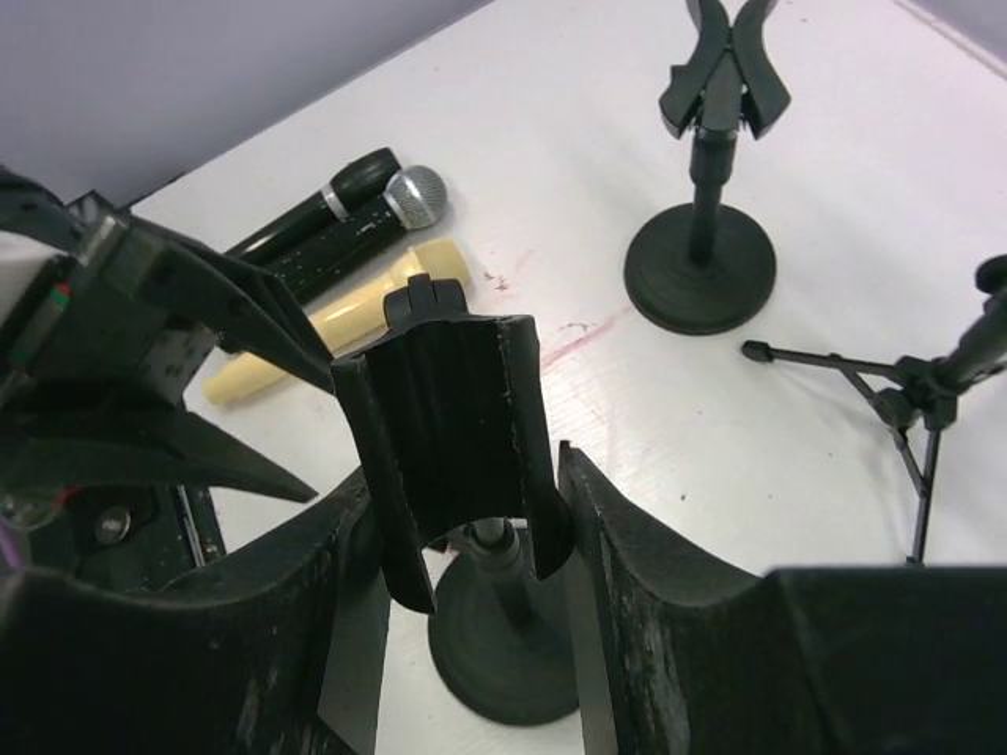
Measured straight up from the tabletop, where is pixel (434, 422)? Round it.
Its height is 13 inches.
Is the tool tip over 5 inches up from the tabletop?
Yes.
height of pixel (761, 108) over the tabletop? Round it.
It's 8 inches up.
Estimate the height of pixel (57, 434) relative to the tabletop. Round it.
Its height is 10 inches.
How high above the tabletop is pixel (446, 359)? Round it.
Its height is 13 inches.
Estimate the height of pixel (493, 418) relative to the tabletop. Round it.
It's 13 inches up.
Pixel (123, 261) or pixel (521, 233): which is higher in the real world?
It's pixel (123, 261).
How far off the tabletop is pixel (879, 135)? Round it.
It's 0 inches up.
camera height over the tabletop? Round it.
The camera is at 17 inches.
